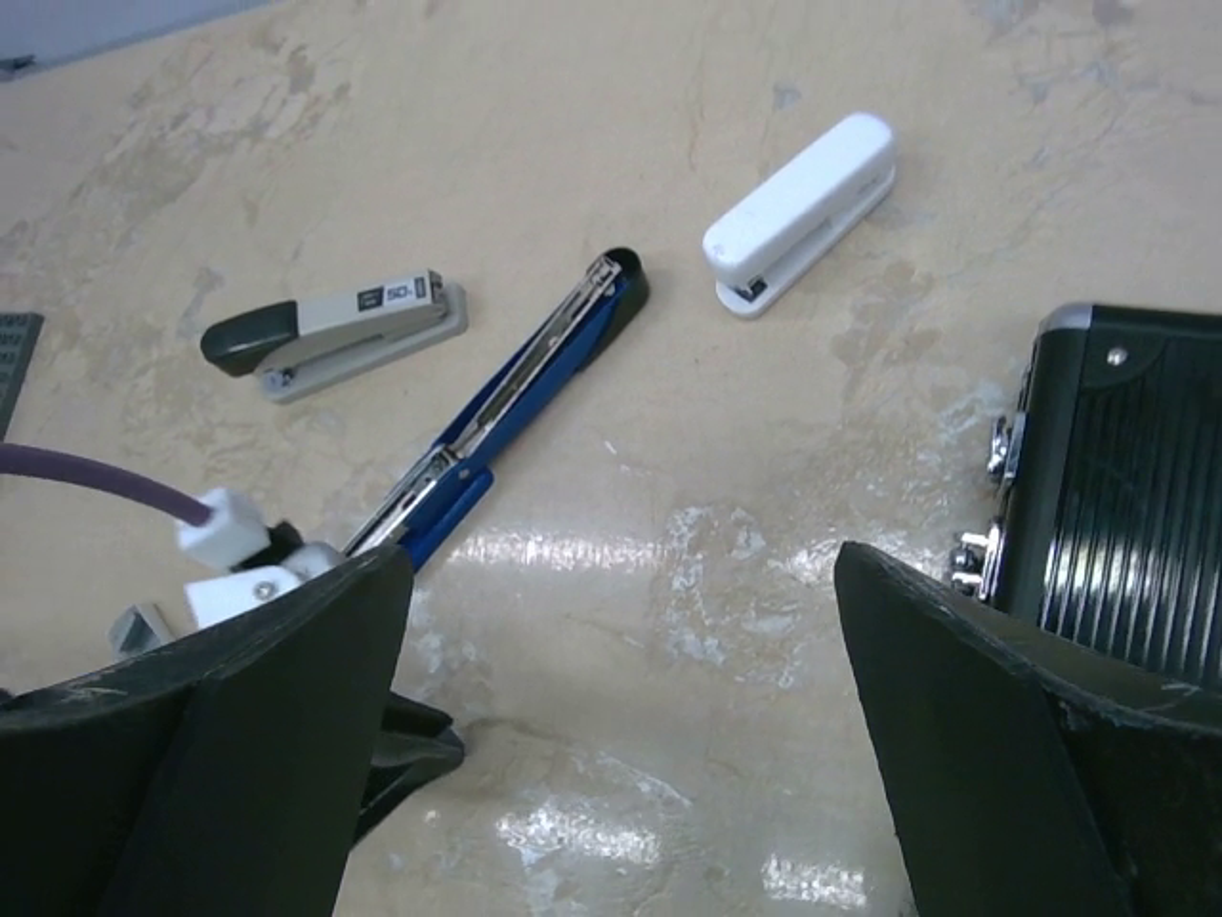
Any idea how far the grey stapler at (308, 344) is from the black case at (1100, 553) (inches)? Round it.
It comes to 16 in.
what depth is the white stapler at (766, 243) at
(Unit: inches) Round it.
Looks like 13 in.
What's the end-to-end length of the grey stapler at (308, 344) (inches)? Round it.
6 in, roughly.
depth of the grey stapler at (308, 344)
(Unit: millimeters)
435 mm or so.
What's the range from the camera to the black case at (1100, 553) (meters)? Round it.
The depth is 0.25 m.
